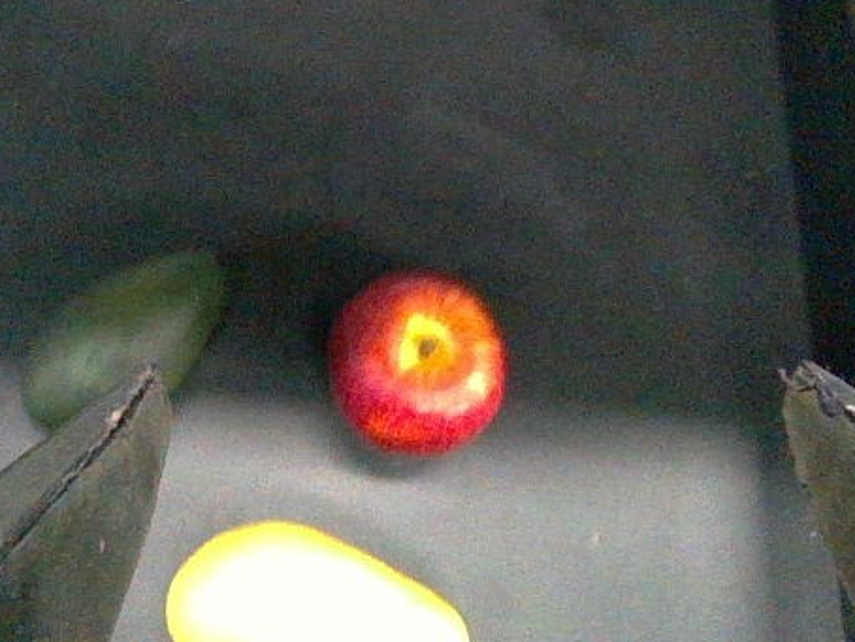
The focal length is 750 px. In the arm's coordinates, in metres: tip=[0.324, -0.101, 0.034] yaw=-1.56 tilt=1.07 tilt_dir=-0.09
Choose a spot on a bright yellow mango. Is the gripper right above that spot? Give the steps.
Bright yellow mango: at (274, 590)
Going straight down, the gripper lands at: (308, 566)
Error right in the picture: about -0.012 m
Error up in the picture: about -0.009 m
Picture right, in the arm's axes = (cos(yaw), sin(yaw)) = (cos(-1.56), sin(-1.56)) = (0.011, -1.000)
Picture up, in the arm's axes = (-sin(yaw), cos(yaw)) = (1.000, 0.011)
Move = error right * picture right + error up * picture up = -0.012 * (0.011, -1.000) + (-0.009) * (1.000, 0.011) = (-0.009, 0.012) m
New position = tip + move = (0.324, -0.101) + (-0.009, 0.012) = (0.315, -0.089) m
Distance to move = sqrt((-0.009)^2 + 0.012^2) = 0.015 m
Lined up (within 0.02 m)? 0.015 < 0.02, so yes
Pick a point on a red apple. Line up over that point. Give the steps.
Red apple: at (415, 341)
Going straight down, the gripper lands at: (308, 566)
Error right in the picture: about 0.038 m
Error up in the picture: about 0.089 m
Picture right, in the arm's axes = (cos(yaw), sin(yaw)) = (cos(-1.56), sin(-1.56)) = (0.011, -1.000)
Picture up, in the arm's axes = (-sin(yaw), cos(yaw)) = (1.000, 0.011)
Move = error right * picture right + error up * picture up = 0.038 * (0.011, -1.000) + 0.089 * (1.000, 0.011) = (0.089, -0.037) m
New position = tip + move = (0.324, -0.101) + (0.089, -0.037) = (0.413, -0.138) m
Distance to move = sqrt(0.089^2 + (-0.037)^2) = 0.096 m
Lined up to begin with (within 0.02 m)? 0.096 >= 0.02, so no
